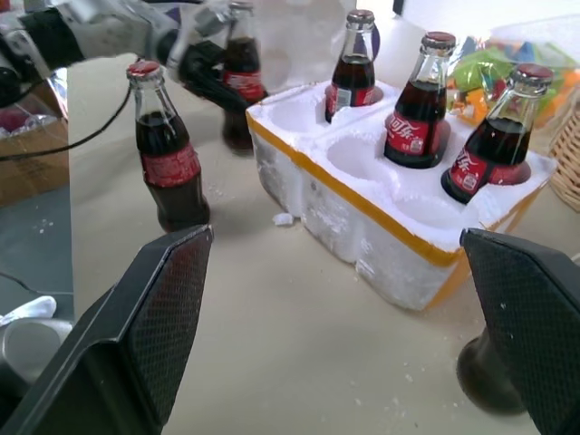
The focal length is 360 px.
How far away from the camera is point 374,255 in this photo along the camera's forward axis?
29.6 cm

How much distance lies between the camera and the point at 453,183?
30.5 centimetres

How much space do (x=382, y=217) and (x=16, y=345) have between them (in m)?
0.442

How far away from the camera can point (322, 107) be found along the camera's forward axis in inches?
15.47

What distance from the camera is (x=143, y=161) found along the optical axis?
1.057 ft

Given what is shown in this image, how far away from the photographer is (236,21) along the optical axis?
1.246 ft

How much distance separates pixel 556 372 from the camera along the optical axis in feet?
0.208

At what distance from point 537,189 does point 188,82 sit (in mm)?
350

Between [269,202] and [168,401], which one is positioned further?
[269,202]

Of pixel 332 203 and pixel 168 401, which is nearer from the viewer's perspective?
pixel 168 401

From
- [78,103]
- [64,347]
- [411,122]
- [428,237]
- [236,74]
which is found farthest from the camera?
[78,103]

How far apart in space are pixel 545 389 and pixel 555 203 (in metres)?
0.451

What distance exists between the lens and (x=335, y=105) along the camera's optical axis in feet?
1.265

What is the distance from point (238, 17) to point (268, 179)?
0.175 metres

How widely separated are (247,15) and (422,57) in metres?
0.197

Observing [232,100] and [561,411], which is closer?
[561,411]

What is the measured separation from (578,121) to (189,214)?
432 mm

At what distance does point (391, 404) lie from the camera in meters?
0.270

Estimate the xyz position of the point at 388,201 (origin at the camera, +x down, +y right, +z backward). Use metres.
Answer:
(-0.011, 0.078, -0.269)

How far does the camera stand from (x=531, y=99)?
24.8 centimetres

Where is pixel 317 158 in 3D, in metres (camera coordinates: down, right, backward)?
(-0.050, 0.028, -0.307)

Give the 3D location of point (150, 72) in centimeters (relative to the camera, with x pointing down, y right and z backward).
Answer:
(-11.5, -10.8, -28.4)

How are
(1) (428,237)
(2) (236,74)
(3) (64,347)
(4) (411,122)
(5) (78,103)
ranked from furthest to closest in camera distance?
(5) (78,103)
(2) (236,74)
(4) (411,122)
(1) (428,237)
(3) (64,347)
